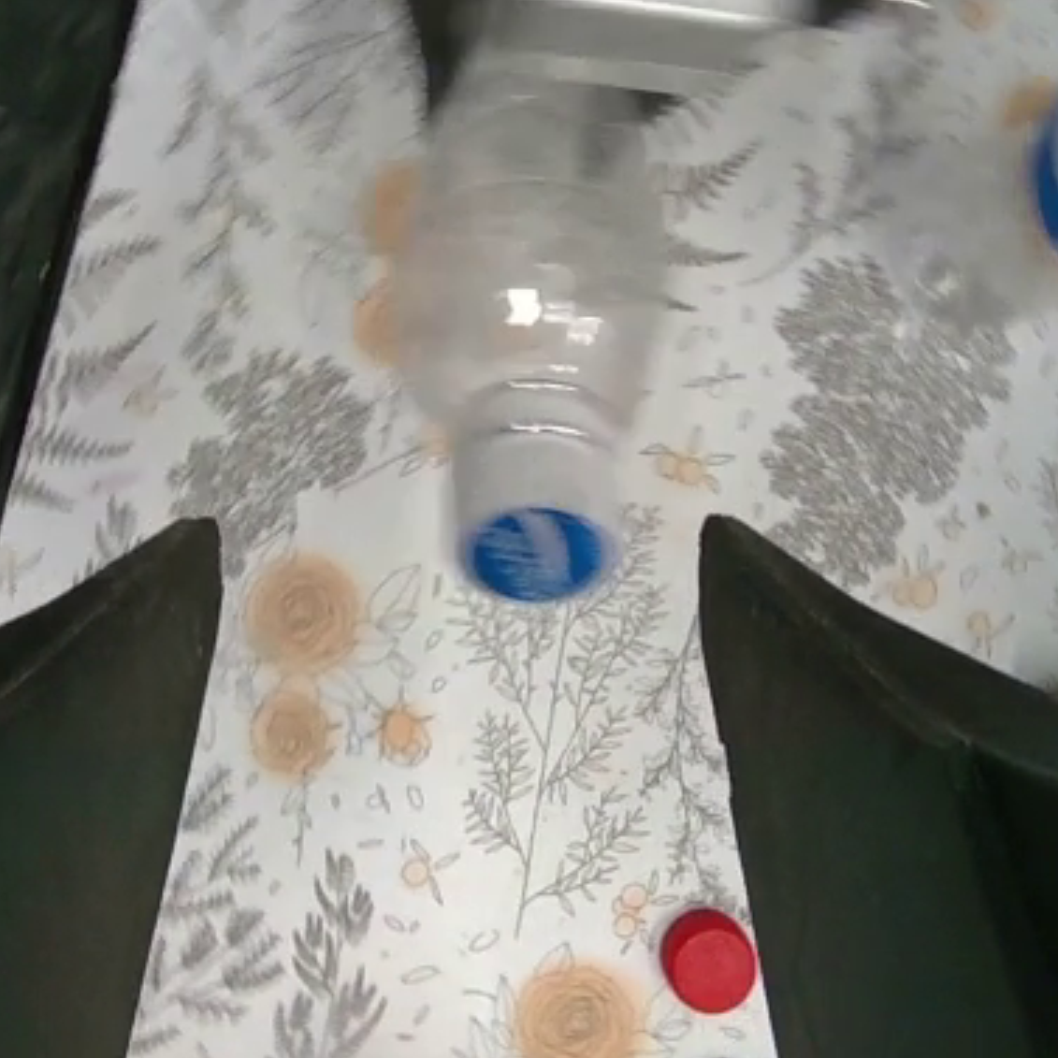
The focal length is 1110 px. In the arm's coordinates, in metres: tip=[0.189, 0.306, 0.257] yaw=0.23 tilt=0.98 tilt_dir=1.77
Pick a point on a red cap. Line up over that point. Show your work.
Red cap: pixel (705, 952)
Spot straight below the gripper: (449, 538)
Offset right in the image ≈ 0.093 m
Offset up in the image ≈ -0.145 m
Image right, in the arm's axes = (cos(yaw), sin(yaw)) = (cos(0.23), sin(0.23)) = (0.974, 0.228)
Image up, in the arm's axes = (-sin(yaw), cos(yaw)) = (-0.228, 0.974)
Move = offset right × image right + offset up × image up = 0.093 × (0.974, 0.228) + (-0.145) × (-0.228, 0.974) = (0.124, -0.120) m
New position = tip + move = (0.189, 0.306) + (0.124, -0.120) = (0.313, 0.186) m
Length of the move = √(0.124² + (-0.120)²) = 0.173 m
Lined up before the move (within 0.02 m)? 0.173 ≥ 0.02, so no
